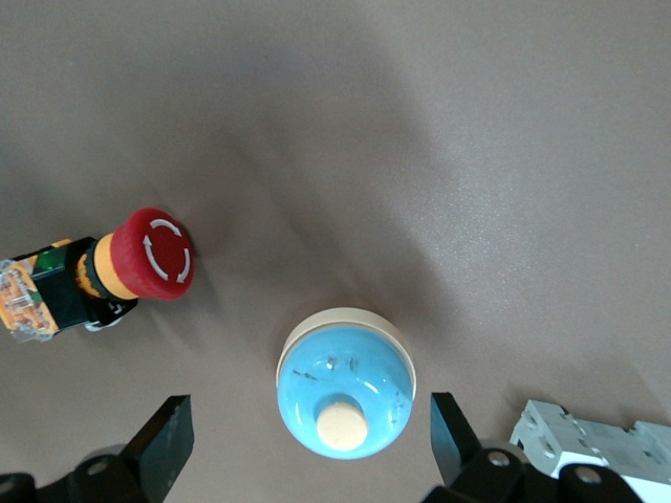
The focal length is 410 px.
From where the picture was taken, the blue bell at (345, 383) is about 157 mm away.
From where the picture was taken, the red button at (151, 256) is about 154 mm away.
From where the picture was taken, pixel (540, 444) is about 172 mm away.
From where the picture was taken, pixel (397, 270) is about 180 mm away.
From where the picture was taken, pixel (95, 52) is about 163 mm away.
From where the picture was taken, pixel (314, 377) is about 159 mm away.
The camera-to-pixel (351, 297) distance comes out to 185 mm.
